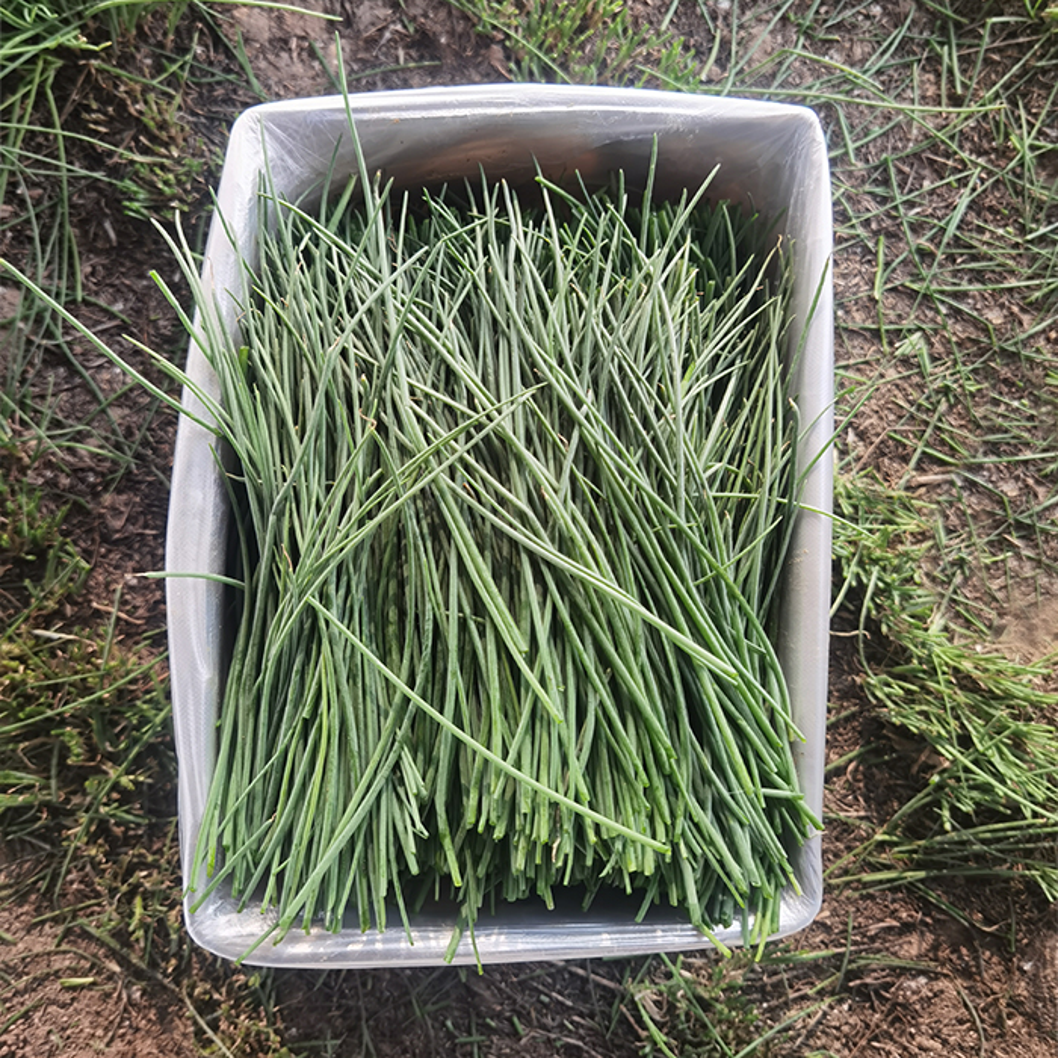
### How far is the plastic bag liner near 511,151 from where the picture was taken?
48.5 centimetres.

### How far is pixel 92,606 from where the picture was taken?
53.9 centimetres.

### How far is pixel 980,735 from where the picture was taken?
54.6 centimetres.

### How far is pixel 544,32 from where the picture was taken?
55.3 centimetres.

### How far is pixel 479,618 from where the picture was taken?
38.8 centimetres.

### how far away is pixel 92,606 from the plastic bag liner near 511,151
31.6 centimetres.

